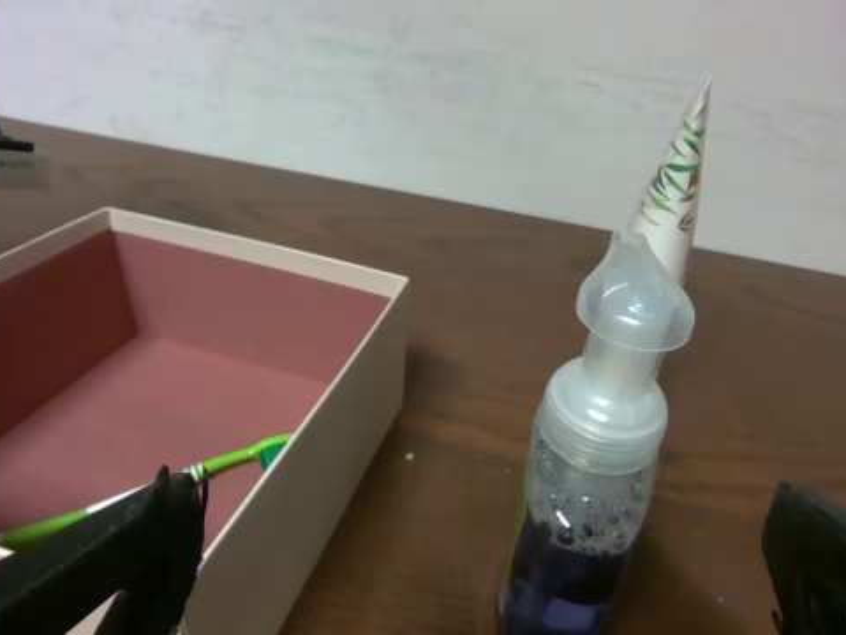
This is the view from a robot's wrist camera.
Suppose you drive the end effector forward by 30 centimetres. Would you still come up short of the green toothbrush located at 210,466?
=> no
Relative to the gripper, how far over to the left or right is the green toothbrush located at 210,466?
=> left 14.1 centimetres
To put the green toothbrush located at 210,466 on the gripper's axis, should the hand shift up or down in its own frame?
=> down
